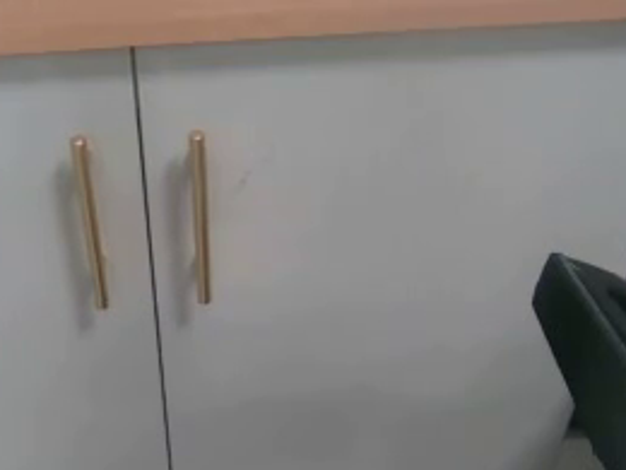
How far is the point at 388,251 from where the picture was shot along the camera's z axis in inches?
26.46

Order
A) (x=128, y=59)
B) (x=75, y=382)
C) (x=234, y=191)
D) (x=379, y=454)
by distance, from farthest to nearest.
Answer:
(x=379, y=454), (x=75, y=382), (x=234, y=191), (x=128, y=59)

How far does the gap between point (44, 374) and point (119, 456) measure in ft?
0.44

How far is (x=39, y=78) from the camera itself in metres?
0.53

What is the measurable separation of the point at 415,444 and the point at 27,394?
0.40m

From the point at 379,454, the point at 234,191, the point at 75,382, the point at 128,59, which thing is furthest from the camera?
the point at 379,454

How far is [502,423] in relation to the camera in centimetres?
82.3

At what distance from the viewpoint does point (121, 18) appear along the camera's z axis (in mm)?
520

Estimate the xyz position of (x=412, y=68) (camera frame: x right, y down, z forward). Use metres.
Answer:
(0.066, -0.113, 0.581)

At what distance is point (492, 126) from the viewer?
2.037 feet

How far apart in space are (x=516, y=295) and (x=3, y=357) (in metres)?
0.46

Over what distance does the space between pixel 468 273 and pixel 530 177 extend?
0.319ft

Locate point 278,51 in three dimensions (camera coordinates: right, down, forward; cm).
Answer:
(-2.6, -12.2, 55.4)

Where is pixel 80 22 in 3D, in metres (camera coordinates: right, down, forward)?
(-0.152, -0.137, 0.511)

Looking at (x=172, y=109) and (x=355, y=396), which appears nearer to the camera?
(x=172, y=109)

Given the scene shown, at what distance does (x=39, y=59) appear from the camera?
1.721 feet

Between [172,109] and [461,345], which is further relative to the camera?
[461,345]

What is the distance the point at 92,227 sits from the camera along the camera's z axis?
0.57 meters

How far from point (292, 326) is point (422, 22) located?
27.8cm

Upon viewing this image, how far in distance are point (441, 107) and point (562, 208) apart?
0.15 metres

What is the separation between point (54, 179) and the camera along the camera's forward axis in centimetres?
57.6

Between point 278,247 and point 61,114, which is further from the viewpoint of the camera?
point 278,247

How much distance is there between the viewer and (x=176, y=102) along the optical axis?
1.841ft
